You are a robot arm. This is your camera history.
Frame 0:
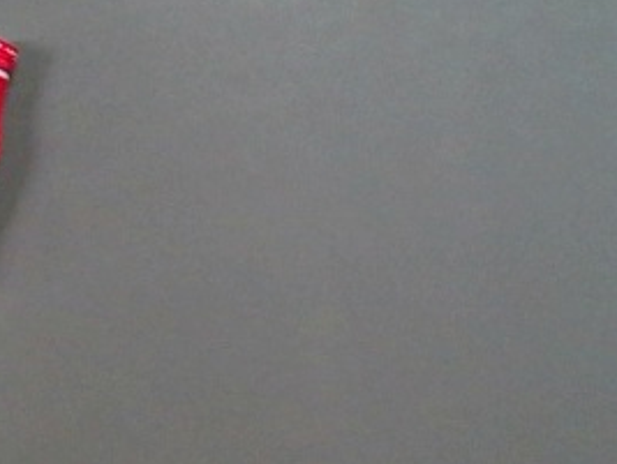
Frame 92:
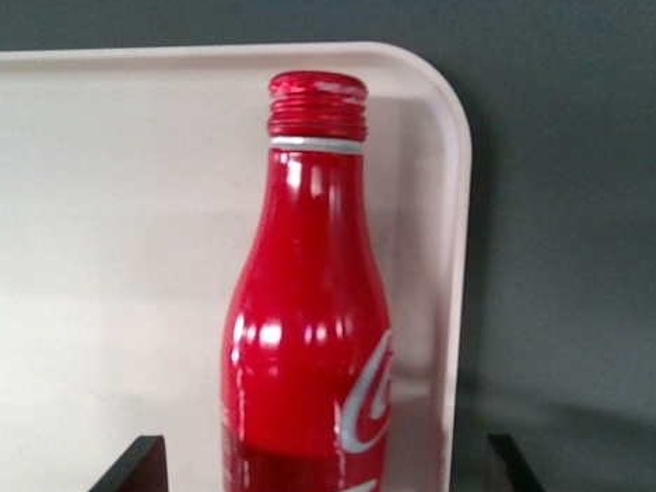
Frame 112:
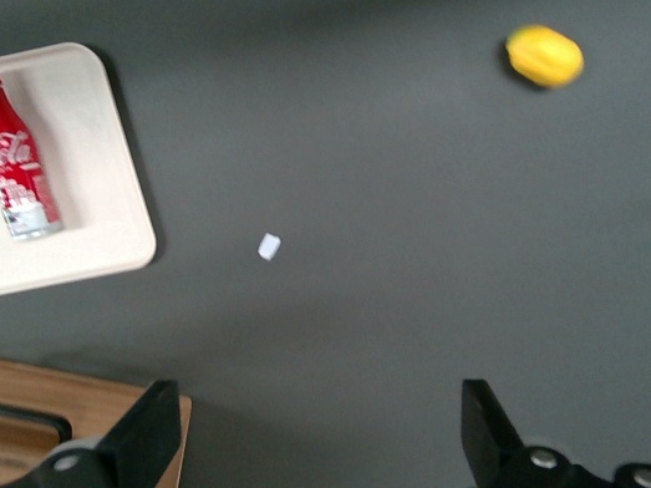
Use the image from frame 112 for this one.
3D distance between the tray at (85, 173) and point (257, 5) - 28.1 cm
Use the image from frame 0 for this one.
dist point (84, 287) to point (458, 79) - 30.6 cm
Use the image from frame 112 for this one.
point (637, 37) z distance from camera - 51.6 cm
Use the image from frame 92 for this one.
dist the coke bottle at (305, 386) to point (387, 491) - 7.4 cm
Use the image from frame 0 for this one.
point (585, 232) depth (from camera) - 69.5 cm
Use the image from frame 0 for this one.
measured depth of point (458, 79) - 67.3 cm
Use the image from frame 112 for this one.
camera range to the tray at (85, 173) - 57.4 cm
